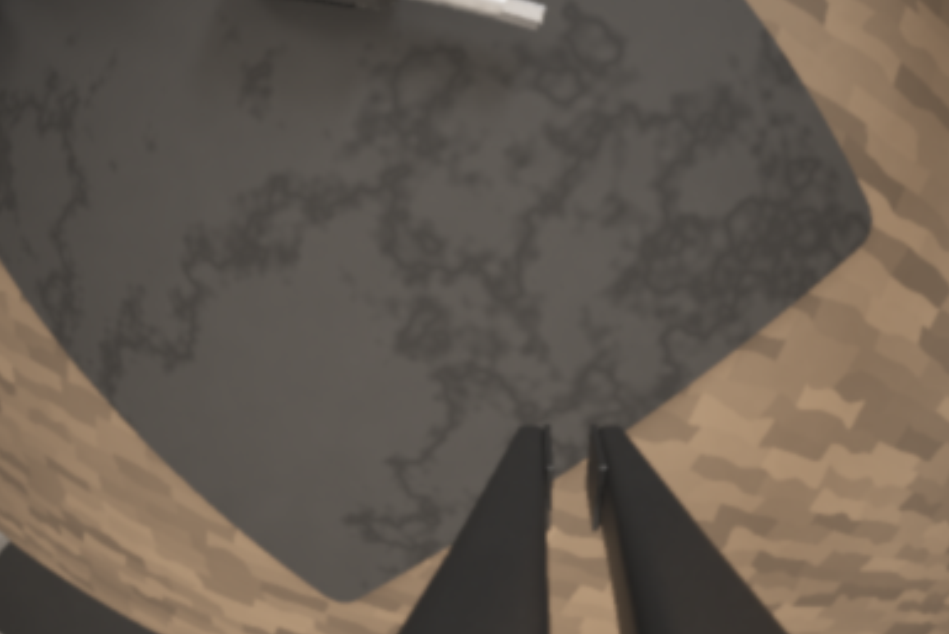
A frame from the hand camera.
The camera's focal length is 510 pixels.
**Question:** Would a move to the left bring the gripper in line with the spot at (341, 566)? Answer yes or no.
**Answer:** Yes

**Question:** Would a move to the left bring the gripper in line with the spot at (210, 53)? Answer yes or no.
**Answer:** Yes

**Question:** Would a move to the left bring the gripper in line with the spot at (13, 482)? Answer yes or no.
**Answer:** Yes

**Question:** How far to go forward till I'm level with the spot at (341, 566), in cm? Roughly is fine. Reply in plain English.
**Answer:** The remaining forward travel before the fingers are even with the spot at (341, 566) is 5 centimeters.

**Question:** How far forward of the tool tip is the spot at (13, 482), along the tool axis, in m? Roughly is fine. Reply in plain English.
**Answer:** The axial distance from the jaws to the spot at (13, 482) is 0.04 meters.

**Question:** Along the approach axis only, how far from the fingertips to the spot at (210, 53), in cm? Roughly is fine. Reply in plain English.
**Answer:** The along-axis distance from the fingertips to the spot at (210, 53) works out to 5 centimeters.

